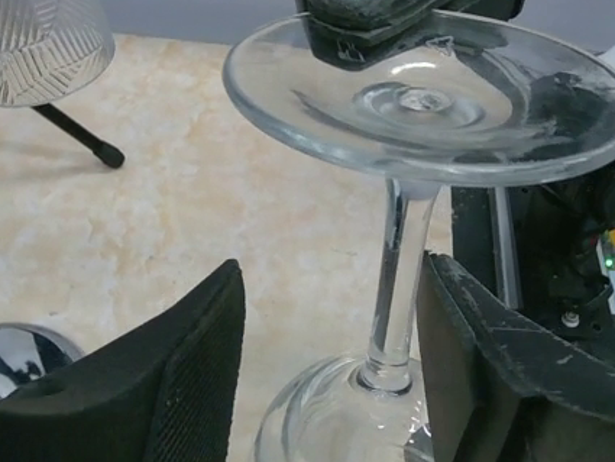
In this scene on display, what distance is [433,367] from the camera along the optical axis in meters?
0.124

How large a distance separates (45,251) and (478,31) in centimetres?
46.7

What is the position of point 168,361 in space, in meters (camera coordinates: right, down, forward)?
(-0.019, 0.018, 0.088)

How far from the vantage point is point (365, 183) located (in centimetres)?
58.0

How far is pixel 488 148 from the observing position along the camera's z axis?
9.8cm

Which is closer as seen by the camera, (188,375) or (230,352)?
(188,375)

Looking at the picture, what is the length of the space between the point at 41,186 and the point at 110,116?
0.351ft

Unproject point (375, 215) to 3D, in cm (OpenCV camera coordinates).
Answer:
(6.1, -1.5, 55.5)

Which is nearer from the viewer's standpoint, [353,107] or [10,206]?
[353,107]

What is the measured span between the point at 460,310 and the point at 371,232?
0.437m

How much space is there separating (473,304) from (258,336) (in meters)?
0.375

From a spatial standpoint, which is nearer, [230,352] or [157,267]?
[230,352]

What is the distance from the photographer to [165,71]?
0.684 meters

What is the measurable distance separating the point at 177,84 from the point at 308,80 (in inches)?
23.20

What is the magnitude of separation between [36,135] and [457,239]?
1.348 ft

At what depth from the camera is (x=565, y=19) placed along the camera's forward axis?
0.705 m

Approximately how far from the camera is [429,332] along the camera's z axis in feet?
0.423

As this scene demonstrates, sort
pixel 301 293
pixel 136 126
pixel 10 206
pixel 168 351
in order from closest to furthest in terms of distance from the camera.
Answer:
1. pixel 168 351
2. pixel 301 293
3. pixel 10 206
4. pixel 136 126

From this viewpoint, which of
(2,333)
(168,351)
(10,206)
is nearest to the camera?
(168,351)

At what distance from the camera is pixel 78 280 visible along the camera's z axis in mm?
502

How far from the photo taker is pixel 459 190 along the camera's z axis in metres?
0.579

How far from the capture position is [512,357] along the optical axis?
3.40 inches

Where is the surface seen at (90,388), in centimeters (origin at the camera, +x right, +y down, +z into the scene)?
(-2.6, 1.9, 7.7)
